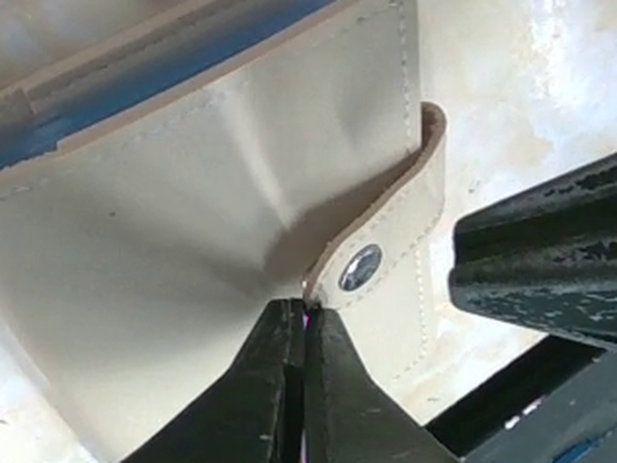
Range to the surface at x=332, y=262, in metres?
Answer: Approx. 0.153 m.
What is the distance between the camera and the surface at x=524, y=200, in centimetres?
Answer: Approx. 11.3 cm.
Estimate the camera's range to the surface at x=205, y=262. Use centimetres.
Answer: Approx. 14.1 cm.
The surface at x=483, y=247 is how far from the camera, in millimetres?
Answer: Approx. 116 mm.
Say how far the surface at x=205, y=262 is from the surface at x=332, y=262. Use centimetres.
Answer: Approx. 2.5 cm.
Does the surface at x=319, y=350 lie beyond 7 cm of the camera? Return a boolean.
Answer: True
